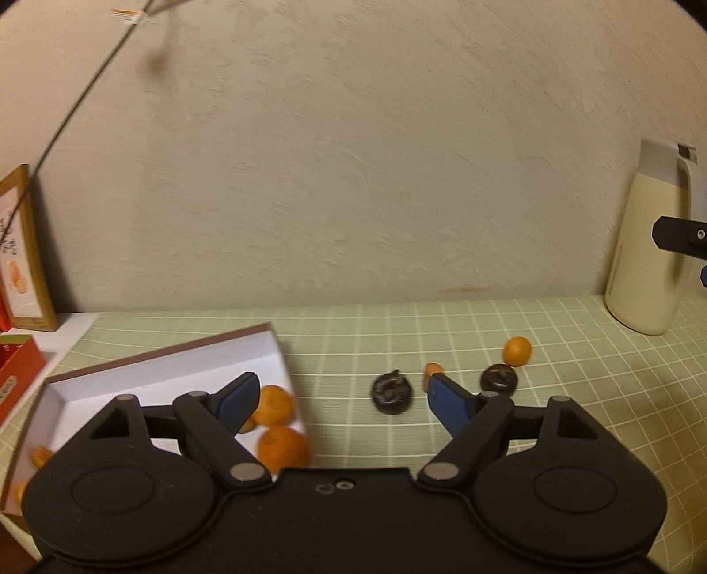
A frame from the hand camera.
depth check: the spot at pixel <516, 169> beyond the spot at pixel <110, 287>? Yes or no?
no
Identify the one closer to the camera: the spot at pixel <537, 389> or the spot at pixel <97, 185>. Tell me briefly.
the spot at pixel <537, 389>
What distance separates the spot at pixel <288, 451> from the camera? Tell me briefly.
Depth: 22.1 cm.
How much distance separates the camera from the spot at pixel <318, 393>? Tell me briefly.
Roughly 31.9 cm.
